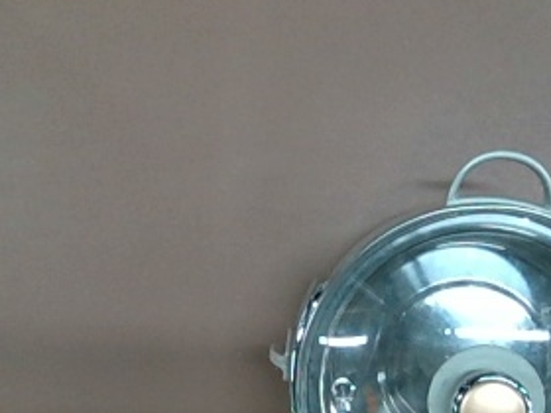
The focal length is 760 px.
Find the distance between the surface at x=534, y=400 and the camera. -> The surface at x=534, y=400 sits about 42.1 cm away.
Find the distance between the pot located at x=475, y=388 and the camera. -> The pot located at x=475, y=388 sits about 41.9 cm away.
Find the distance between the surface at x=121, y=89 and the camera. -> The surface at x=121, y=89 sits about 64.7 cm away.
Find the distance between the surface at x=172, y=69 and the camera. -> The surface at x=172, y=69 sits about 64.2 cm away.
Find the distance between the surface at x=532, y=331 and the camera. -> The surface at x=532, y=331 sits about 55.1 cm away.
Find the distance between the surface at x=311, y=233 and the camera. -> The surface at x=311, y=233 sits about 61.9 cm away.
